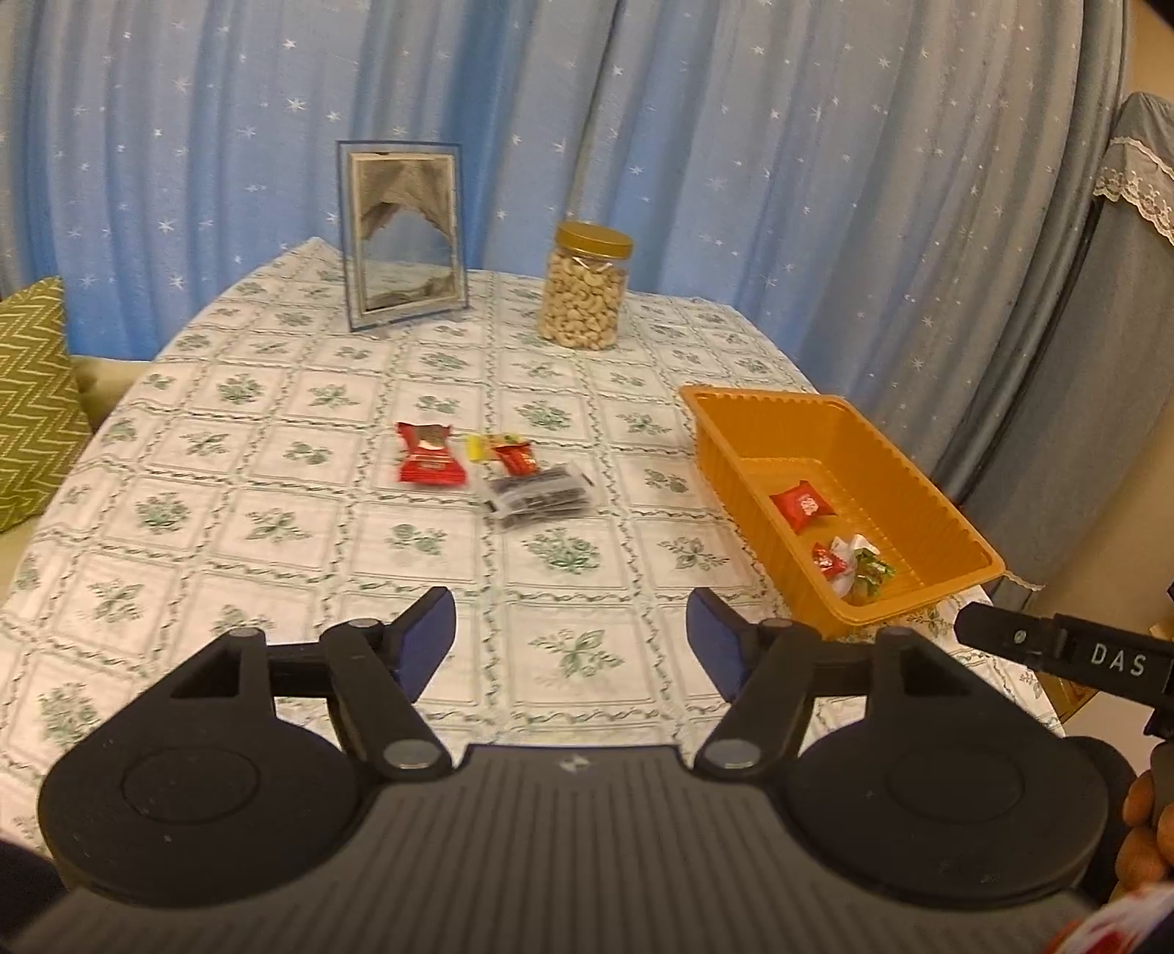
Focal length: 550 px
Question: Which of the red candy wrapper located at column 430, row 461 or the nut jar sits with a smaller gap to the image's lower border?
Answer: the red candy wrapper

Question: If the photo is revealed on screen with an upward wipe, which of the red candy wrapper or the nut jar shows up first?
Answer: the red candy wrapper

